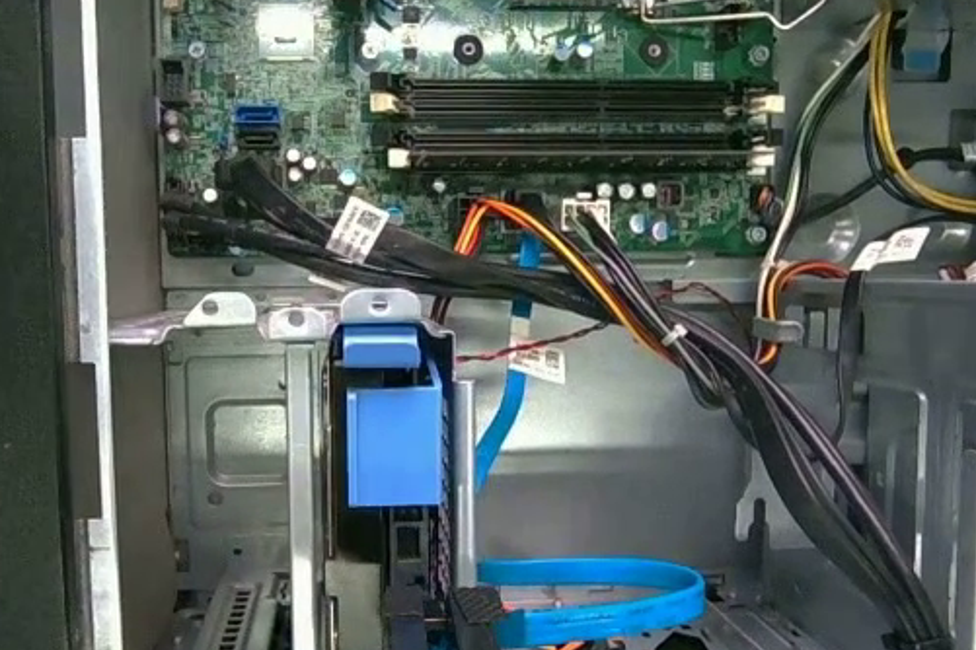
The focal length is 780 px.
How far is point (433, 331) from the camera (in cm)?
17.4
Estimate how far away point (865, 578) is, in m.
0.21
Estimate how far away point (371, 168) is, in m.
0.30
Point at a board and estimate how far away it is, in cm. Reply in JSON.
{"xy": [256, 34], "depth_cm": 29.8}
